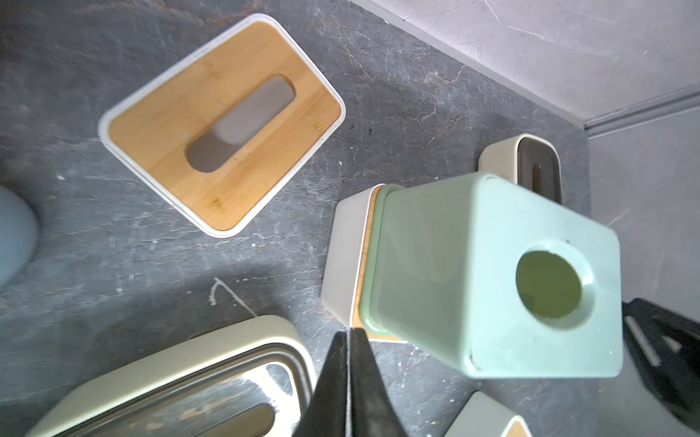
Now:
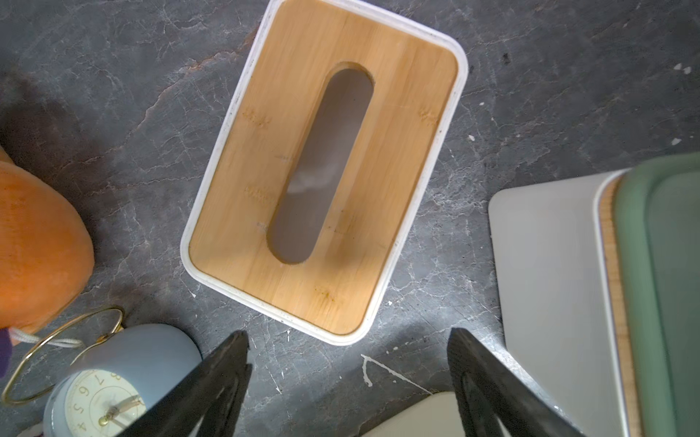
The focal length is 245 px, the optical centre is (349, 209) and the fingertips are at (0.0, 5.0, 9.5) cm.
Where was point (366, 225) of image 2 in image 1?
[261, 169]
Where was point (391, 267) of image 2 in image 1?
[267, 199]
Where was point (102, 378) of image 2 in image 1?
out of view
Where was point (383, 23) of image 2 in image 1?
[312, 70]
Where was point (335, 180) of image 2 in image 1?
[252, 134]
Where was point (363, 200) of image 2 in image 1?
[264, 154]
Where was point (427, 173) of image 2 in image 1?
[307, 157]
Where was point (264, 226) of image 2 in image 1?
[187, 137]
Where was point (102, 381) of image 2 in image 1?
out of view
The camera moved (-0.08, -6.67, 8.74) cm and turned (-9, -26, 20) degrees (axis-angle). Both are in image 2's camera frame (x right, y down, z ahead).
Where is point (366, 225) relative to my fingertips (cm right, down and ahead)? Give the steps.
Same point in image 1: (261, 169)
Lens distortion: small
Without the rotation = (261, 169) rotated by (9, 26, -20) degrees = (358, 145)
Disparity in y = 145 - 225 = -80 px
Pixels from centre = 145 - 209 = -64 px
Depth = (focal length × move down - pixels from centre × move ahead) / disparity = (245 × (-6.67) - (-64) × 8.74) / (-80) = (-1634.15 - (-559.36)) / (-80) = -1074.79 / (-80) = 13.4 cm
Right of the camera = (x - centre x) × depth / focal length = (366 - 349) × 13.4 / 245 = 0.9 cm
Down from the camera = (y - centre y) × depth / focal length = (225 - 209) × 13.4 / 245 = 0.9 cm
From the fingertips = (right, down, depth) - fingertips = (0.9, 0.9, 13.4) - (0.0, 5.0, 9.5) = (0.9, -4.1, 3.9) cm
Between the fingers? no
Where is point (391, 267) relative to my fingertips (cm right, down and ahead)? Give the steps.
Same point in image 1: (267, 199)
Lens distortion: small
Without the rotation = (267, 199) rotated by (9, 26, -20) degrees = (374, 170)
Disparity in y = 170 - 267 = -97 px
Pixels from centre = 170 - 209 = -39 px
Depth = (focal length × move down - pixels from centre × move ahead) / disparity = (245 × (-6.67) - (-39) × 8.74) / (-97) = (-1634.15 - (-340.86)) / (-97) = -1293.29 / (-97) = 13.3 cm
Right of the camera ≈ 2.3 cm
Down from the camera ≈ 2.9 cm
From the fingertips = (right, down, depth) - fingertips = (2.3, 2.9, 13.3) - (0.0, 5.0, 9.5) = (2.3, -2.1, 3.8) cm
Between the fingers? no
